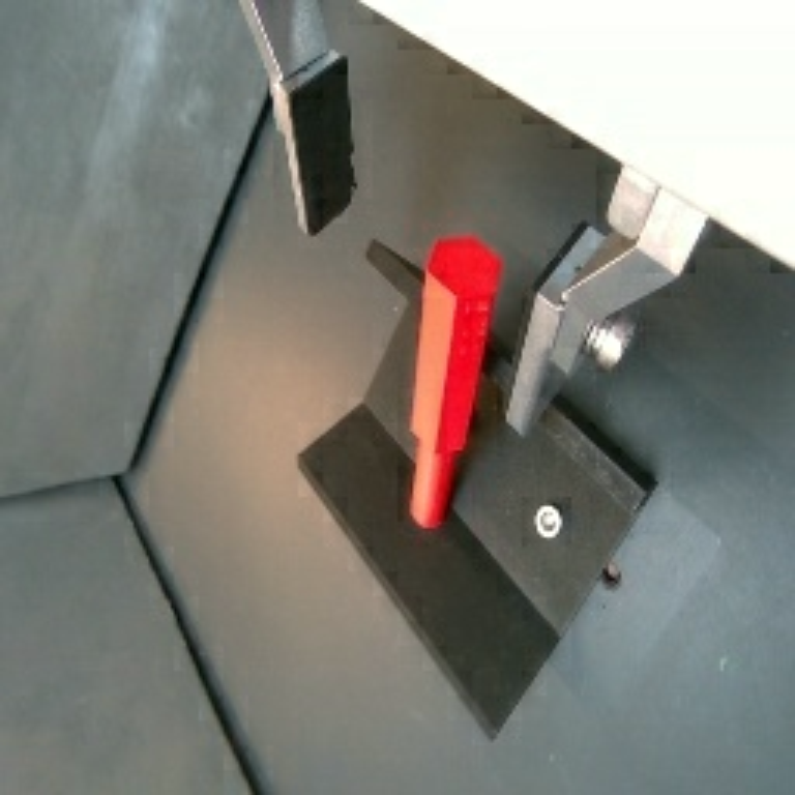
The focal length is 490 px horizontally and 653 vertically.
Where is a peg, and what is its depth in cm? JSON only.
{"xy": [451, 380], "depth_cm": 15.0}
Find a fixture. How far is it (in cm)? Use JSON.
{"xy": [498, 560], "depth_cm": 20.2}
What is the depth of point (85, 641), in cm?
31.0
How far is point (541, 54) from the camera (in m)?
0.06
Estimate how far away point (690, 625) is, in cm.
17.0
